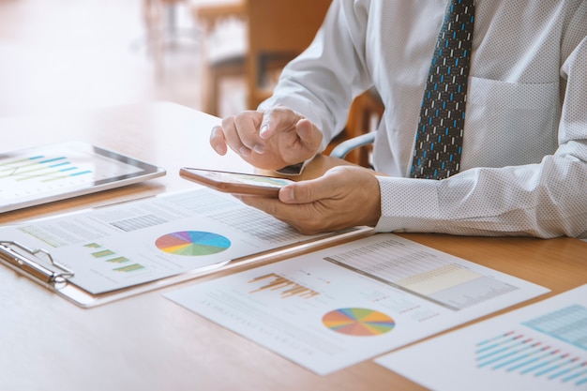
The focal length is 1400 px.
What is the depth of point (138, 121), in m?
1.995
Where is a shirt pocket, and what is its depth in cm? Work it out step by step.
Location: (509, 123)
Endpoints: (463, 142), (559, 103)
Size in the image = √((559 − 463)² + (142 − 103)²) = 104 px
Actual size ≈ 12.9 cm
Depth = focal length × actual size ÷ size in the image = 1400 × 12.9 ÷ 104 = 173.7 cm
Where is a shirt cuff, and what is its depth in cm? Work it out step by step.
Location: (408, 204)
Endpoints: (381, 201), (438, 209)
Size in the image = √((438 − 381)² + (209 − 201)²) = 58 px
Actual size ≈ 6.4 cm
Depth = focal length × actual size ÷ size in the image = 1400 × 6.4 ÷ 58 = 154.5 cm
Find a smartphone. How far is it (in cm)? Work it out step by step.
Location: (235, 182)
Endpoints: (179, 173), (293, 182)
Size in the image = √((293 − 179)² + (182 − 173)²) = 114 px
Actual size ≈ 12.3 cm
Depth = focal length × actual size ÷ size in the image = 1400 × 12.3 ÷ 114 = 151.1 cm
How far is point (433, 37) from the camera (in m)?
1.828
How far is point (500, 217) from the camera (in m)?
1.556
